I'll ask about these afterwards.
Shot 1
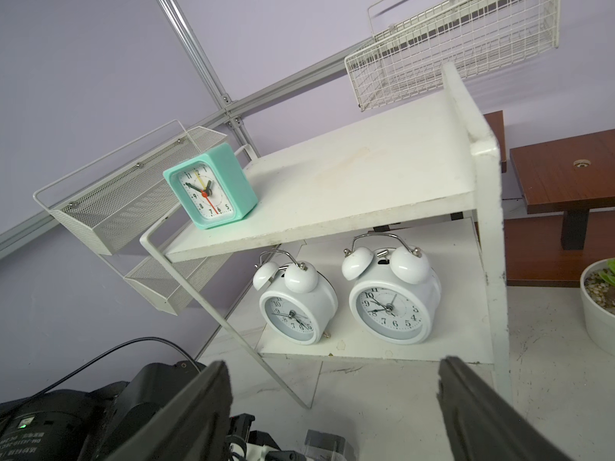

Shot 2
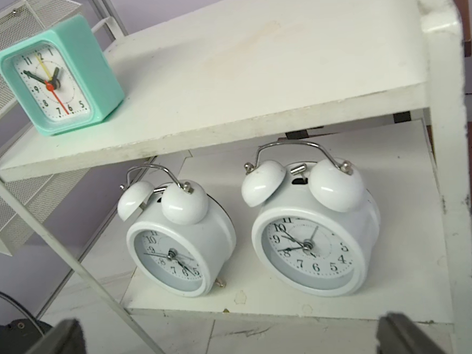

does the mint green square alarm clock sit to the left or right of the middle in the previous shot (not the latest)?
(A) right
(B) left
B
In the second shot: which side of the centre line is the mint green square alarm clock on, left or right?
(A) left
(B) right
A
